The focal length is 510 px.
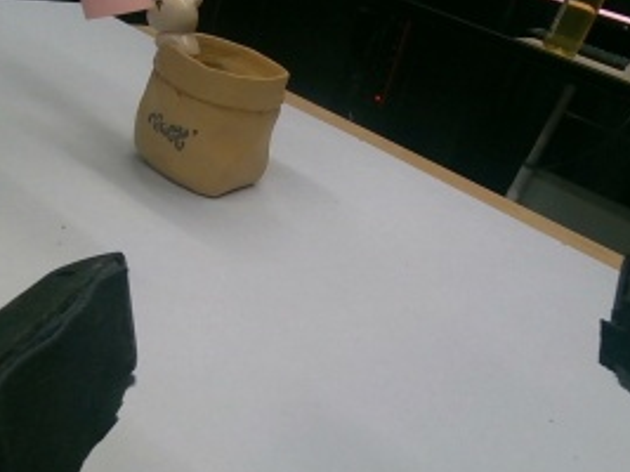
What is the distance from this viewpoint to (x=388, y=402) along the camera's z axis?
0.684 ft

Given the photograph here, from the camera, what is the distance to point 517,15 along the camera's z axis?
1461 mm

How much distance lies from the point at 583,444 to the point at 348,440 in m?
0.11

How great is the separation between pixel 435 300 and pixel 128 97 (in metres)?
0.29

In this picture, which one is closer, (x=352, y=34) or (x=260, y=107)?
(x=260, y=107)

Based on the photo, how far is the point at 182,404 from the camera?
0.596 feet

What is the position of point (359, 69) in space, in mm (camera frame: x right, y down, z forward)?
(155, -572, 1762)

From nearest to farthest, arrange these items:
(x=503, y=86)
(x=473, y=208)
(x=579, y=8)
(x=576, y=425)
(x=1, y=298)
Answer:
(x=1, y=298), (x=576, y=425), (x=473, y=208), (x=579, y=8), (x=503, y=86)

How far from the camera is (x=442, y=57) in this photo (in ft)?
5.37

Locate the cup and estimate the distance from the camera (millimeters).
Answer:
(208, 114), 284 millimeters

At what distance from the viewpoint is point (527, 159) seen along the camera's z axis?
1595 mm

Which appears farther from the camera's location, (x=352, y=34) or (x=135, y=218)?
(x=352, y=34)

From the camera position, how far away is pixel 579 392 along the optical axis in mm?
247

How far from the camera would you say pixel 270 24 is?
179.8cm

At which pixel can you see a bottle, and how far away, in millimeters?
(586,8), 1106 millimeters

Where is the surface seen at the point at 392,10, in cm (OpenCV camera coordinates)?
(17.9, -51.6, 117.0)

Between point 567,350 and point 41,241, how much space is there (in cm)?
27.2

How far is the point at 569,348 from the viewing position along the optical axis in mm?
278

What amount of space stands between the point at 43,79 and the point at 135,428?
0.33 metres
